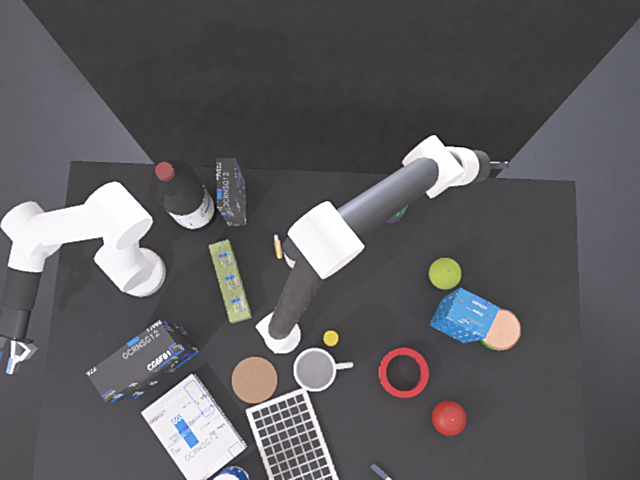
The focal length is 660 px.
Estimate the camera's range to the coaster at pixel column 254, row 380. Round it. around 1.4 m
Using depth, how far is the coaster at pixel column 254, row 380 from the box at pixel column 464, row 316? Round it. around 0.5 m
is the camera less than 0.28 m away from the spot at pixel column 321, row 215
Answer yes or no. no
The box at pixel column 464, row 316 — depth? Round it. around 1.2 m
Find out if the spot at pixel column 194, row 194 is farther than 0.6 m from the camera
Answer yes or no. yes
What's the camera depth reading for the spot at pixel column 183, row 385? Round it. around 1.3 m
